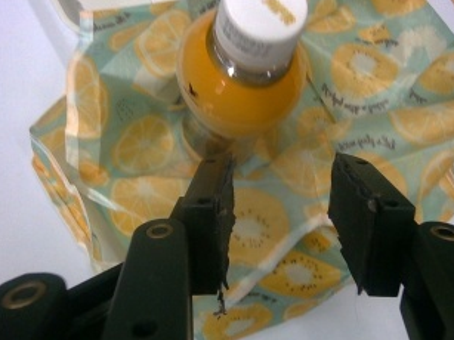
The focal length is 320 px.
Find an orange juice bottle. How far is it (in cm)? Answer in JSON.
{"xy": [246, 77], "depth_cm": 12.6}
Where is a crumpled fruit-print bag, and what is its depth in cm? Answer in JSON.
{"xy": [382, 99], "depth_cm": 21.6}
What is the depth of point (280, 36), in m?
0.10
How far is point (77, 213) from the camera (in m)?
0.23
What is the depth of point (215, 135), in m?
0.17
